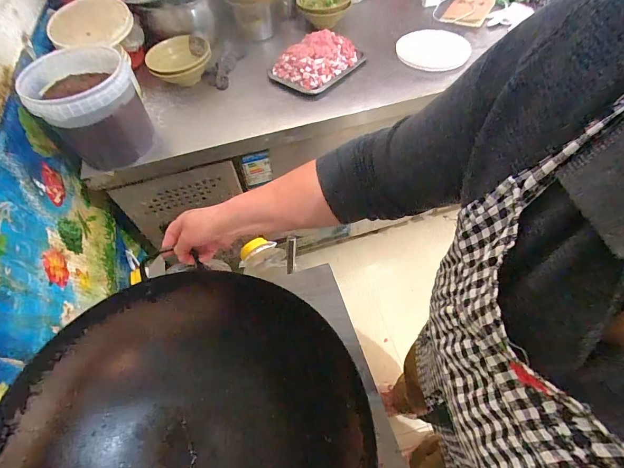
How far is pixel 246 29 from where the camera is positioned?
1120 millimetres

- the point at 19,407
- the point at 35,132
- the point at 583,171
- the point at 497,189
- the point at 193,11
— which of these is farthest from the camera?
the point at 193,11

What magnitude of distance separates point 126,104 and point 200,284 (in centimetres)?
48.4

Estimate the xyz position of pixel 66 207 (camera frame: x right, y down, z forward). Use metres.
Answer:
(-0.590, -0.064, 0.806)

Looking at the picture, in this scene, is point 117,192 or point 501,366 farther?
point 117,192

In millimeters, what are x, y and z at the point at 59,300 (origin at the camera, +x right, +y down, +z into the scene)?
(-510, 135, 677)

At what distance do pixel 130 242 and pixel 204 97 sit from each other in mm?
524

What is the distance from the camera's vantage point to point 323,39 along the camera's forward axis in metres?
0.92

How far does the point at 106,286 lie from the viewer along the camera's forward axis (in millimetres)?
872

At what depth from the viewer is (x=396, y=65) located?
1.06 metres

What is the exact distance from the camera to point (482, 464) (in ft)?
0.82

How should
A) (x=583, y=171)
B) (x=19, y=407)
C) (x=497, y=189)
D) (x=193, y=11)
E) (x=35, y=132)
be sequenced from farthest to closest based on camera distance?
(x=193, y=11) → (x=35, y=132) → (x=19, y=407) → (x=497, y=189) → (x=583, y=171)

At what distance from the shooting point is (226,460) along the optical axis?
52.5 cm

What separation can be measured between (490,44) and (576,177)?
108.9 centimetres

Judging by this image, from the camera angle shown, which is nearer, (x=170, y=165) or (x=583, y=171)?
(x=583, y=171)

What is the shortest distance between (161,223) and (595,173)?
102.4 cm

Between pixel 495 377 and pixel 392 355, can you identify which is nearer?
pixel 495 377

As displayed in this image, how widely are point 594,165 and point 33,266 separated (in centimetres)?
82.3

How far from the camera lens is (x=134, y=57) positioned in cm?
97.9

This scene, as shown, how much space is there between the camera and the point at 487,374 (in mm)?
238

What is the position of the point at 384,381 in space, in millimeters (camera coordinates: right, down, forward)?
(273, 551, 1255)

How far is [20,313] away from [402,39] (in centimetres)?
114.1

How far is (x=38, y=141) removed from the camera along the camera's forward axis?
76.7 cm
